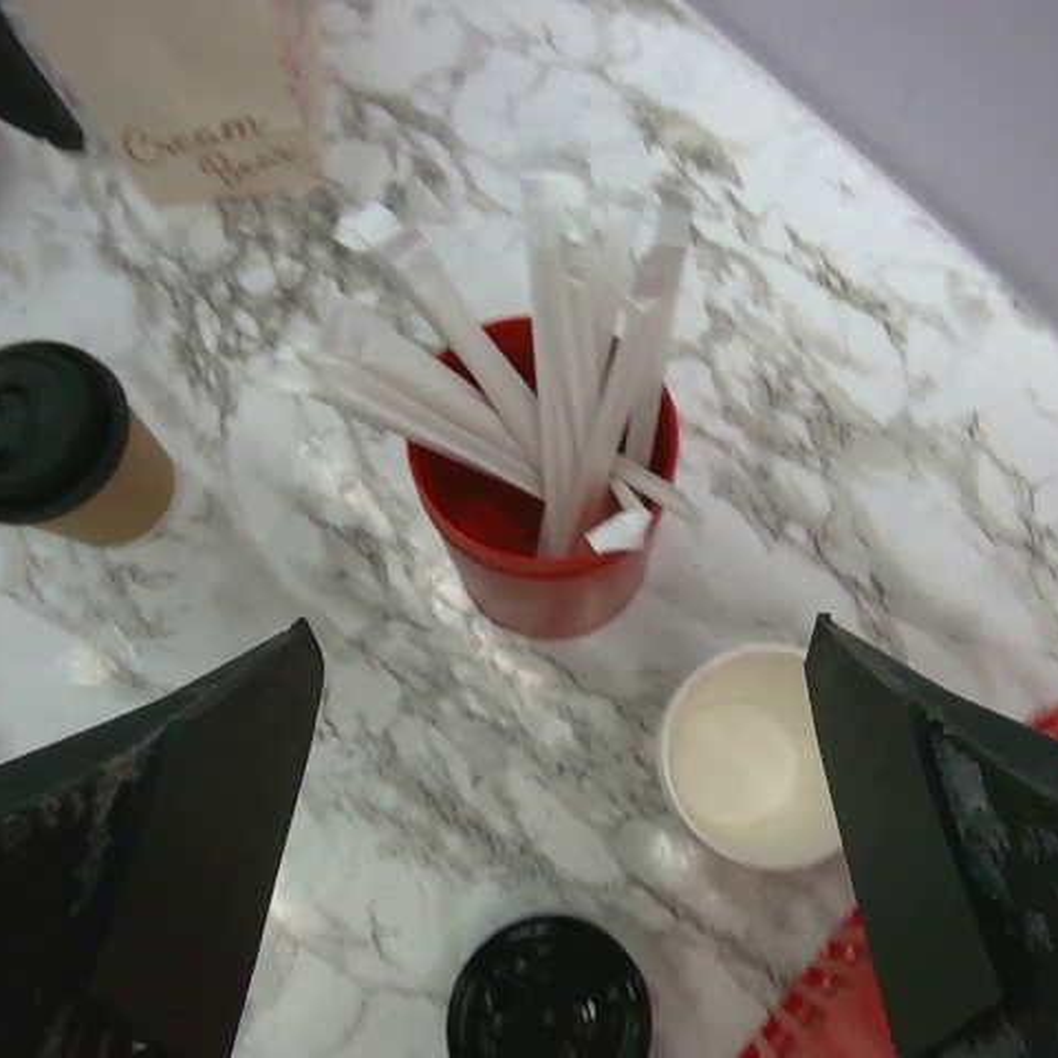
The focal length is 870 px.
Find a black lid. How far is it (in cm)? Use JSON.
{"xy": [549, 990], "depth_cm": 39.2}
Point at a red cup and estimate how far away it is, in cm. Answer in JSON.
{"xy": [486, 519], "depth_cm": 41.7}
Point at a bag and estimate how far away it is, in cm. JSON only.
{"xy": [201, 87], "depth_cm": 46.2}
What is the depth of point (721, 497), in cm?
48.9
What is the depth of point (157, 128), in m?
0.48
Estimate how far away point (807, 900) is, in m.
0.43
